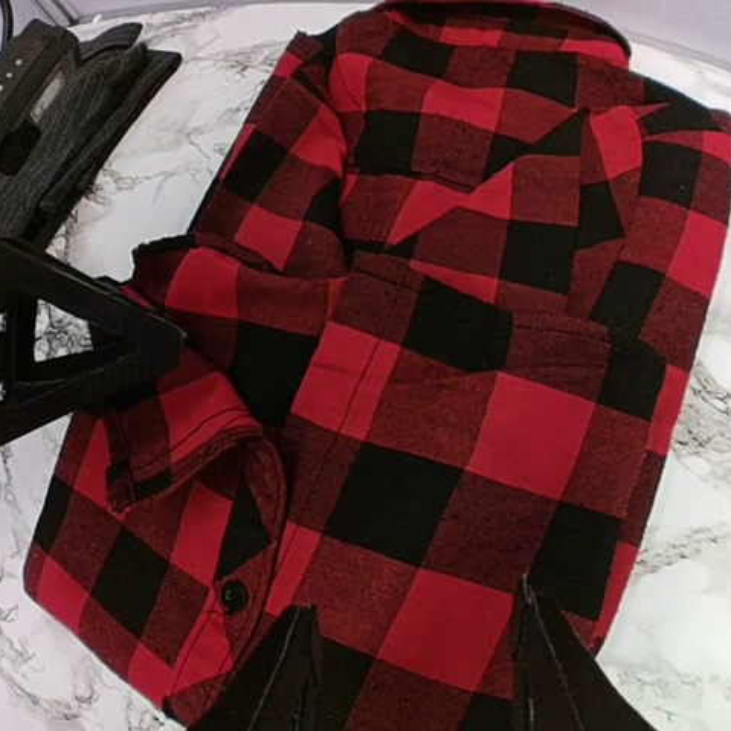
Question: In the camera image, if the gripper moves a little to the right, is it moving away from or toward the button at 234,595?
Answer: away from

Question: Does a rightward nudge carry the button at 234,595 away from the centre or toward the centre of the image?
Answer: toward the centre

